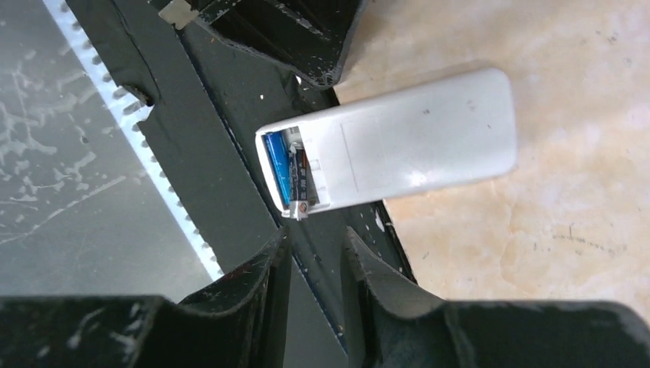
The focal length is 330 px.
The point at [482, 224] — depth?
194 millimetres
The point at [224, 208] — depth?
210 millimetres
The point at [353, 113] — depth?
168 millimetres
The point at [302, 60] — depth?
147 millimetres
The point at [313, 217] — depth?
209 millimetres
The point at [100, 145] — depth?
212 millimetres
